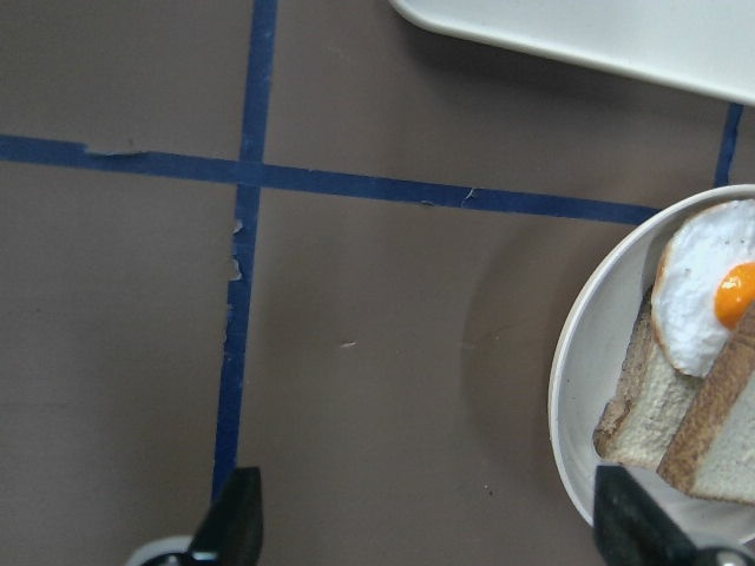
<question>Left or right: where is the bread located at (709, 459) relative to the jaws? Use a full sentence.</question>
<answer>To bring the tool in line with the bread located at (709, 459), nudge it right.</answer>
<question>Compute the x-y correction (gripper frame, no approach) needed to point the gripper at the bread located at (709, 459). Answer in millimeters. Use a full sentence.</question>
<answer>In the tool frame, pointing the fingers straight at the bread located at (709, 459) calls for a shift of 140 millimeters to the right and 33 millimeters down.</answer>
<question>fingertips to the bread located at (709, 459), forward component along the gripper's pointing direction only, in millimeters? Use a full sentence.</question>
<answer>The bread located at (709, 459) lies ahead of the gripper tips, along the gripper axis, by 88 millimeters.</answer>
